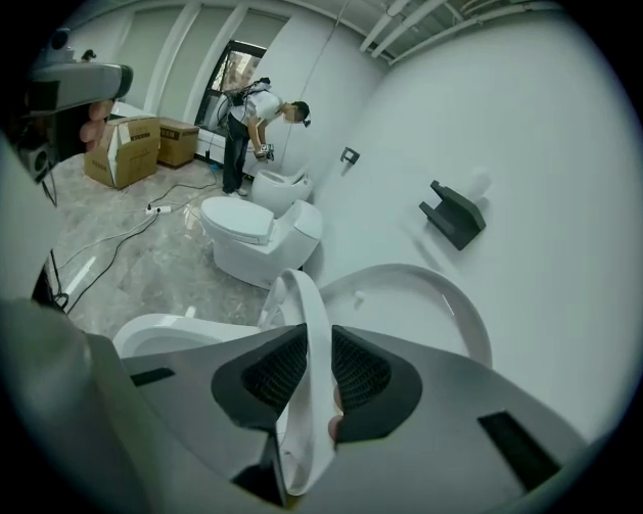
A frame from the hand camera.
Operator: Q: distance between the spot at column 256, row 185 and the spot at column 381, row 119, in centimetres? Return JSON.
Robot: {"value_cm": 136.2}
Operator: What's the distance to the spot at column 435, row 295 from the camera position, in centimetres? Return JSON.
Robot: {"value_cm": 20.6}
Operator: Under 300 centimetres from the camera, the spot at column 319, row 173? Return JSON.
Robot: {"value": true}
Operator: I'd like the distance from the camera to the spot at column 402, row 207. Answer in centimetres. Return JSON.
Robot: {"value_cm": 55.1}
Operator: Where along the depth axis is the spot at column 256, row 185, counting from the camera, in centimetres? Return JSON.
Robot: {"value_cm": 150.4}
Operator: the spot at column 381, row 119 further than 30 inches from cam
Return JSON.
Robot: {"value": true}
